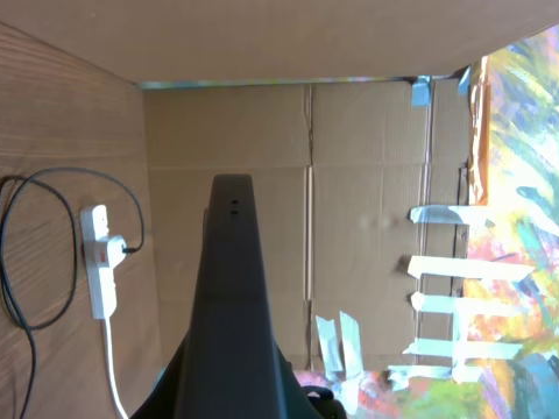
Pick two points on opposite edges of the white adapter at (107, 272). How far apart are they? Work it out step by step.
Actual size ≈ 20.7 cm
Endpoints: (99, 205), (112, 313)
Apparent size = sqrt((112 - 99)^2 + (313 - 205)^2) = 109 px
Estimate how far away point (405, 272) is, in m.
1.036
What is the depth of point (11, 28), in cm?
47.5
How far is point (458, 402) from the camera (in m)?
1.098
